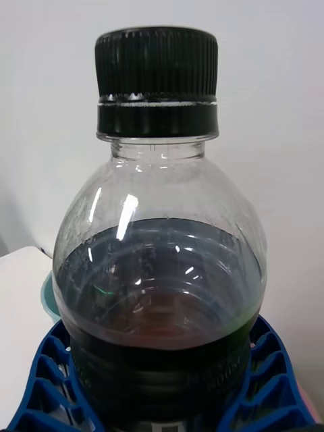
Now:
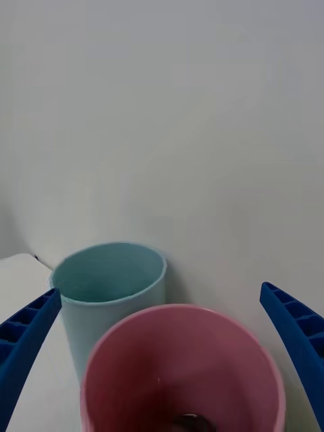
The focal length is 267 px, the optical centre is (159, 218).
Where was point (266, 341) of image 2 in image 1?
[295, 358]
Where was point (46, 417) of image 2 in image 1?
out of view
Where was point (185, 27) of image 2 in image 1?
out of view
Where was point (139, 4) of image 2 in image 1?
out of view
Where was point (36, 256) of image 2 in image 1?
[41, 249]
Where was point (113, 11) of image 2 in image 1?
out of view
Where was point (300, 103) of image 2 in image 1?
out of view
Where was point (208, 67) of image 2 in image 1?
[215, 17]
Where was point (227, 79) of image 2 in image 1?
[242, 33]
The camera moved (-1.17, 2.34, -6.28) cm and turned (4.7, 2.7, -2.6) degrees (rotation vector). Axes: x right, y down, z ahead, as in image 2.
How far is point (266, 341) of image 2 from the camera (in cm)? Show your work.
Same point in image 1: (295, 358)
Lens distortion: small
With the camera's turn undone = (295, 358) rotated by (-4.7, -2.7, 2.6) degrees = (279, 390)
Parallax in y = 390 − 341 = 49 px
Pixels from centre = 390 − 218 = 172 px
Depth = (focal length × move down − pixels from centre × move ahead) ÷ parallax = (267 × 2.34 − 172 × (-6.28)) ÷ 49 = (624.78 − (-1080.16)) ÷ 49 = 1704.94 ÷ 49 = 34.8 cm
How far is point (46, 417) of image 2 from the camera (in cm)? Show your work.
Same point in image 1: out of view, so can't triangulate
Depth by eye ≈ 40.3 cm
